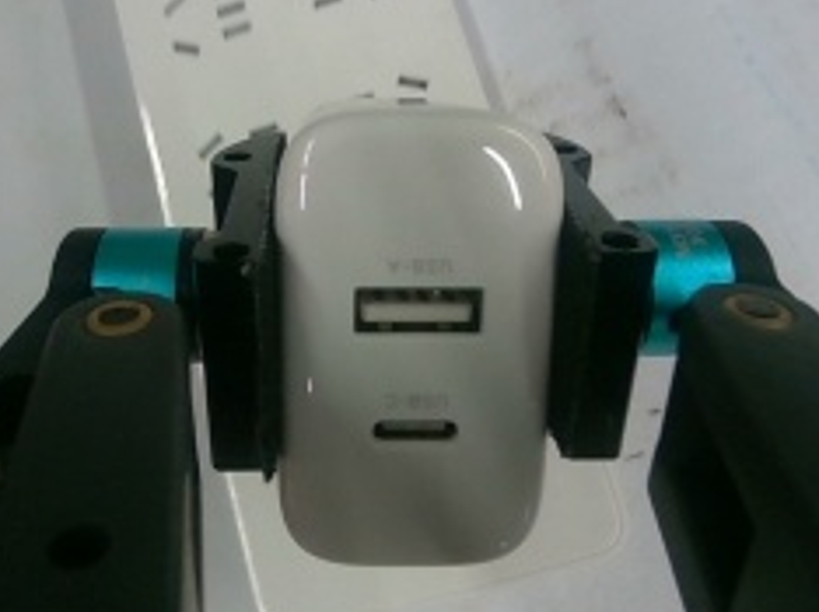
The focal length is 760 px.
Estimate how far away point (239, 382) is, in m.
0.088
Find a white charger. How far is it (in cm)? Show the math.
Position in the image: (418, 187)
Opposite edges: (420, 106), (420, 561)
Apparent size = 561 - 106 = 455 px
Physical size ~ 5.8 cm
Distance from the camera = focal length * physical size / apparent size = 760 * 5.8 / 455 = 9.7 cm
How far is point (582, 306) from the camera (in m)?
0.088
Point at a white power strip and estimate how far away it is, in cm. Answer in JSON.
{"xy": [288, 8], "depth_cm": 20.0}
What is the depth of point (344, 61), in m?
0.195
